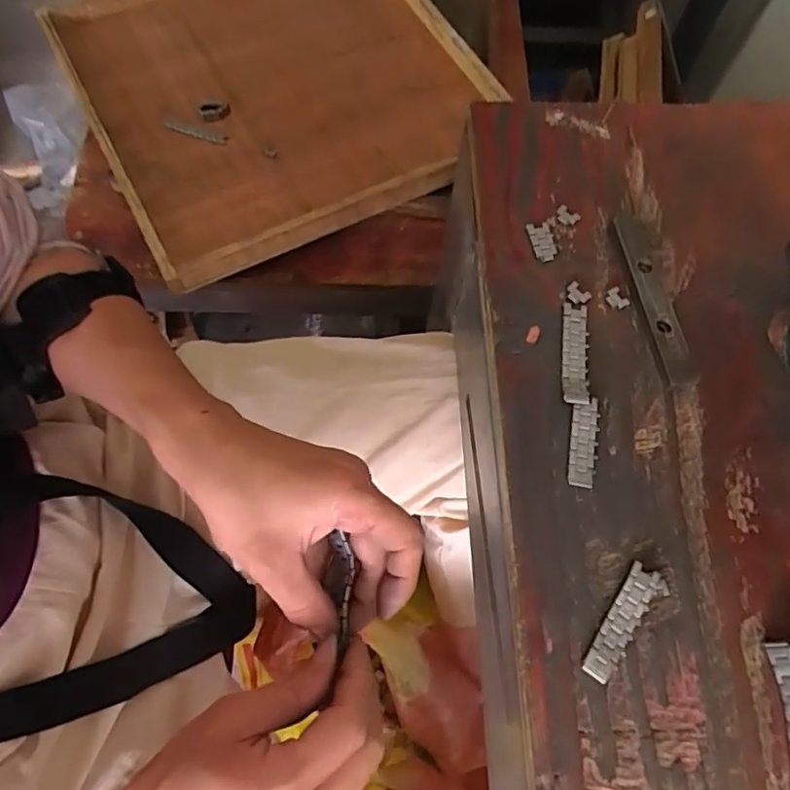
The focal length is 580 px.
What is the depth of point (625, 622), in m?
0.25
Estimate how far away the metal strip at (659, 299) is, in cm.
31.0
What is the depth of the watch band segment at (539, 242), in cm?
32.4
